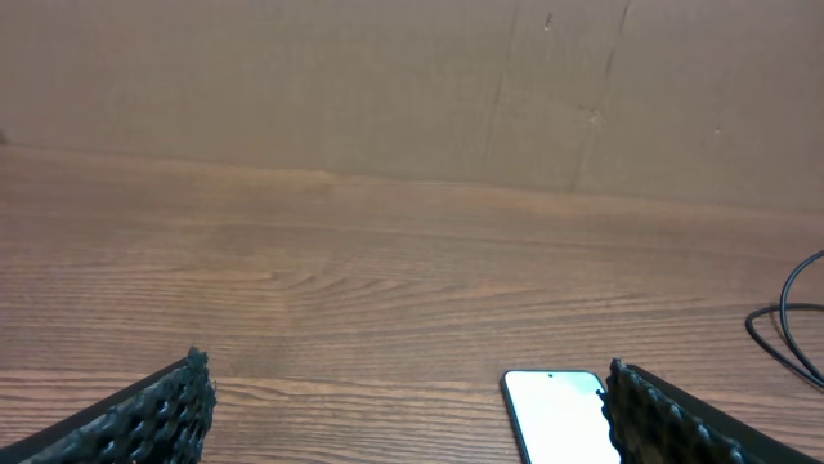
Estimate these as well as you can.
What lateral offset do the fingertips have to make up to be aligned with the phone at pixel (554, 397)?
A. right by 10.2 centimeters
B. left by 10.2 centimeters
A
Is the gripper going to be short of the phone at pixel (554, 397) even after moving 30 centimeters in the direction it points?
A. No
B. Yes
A
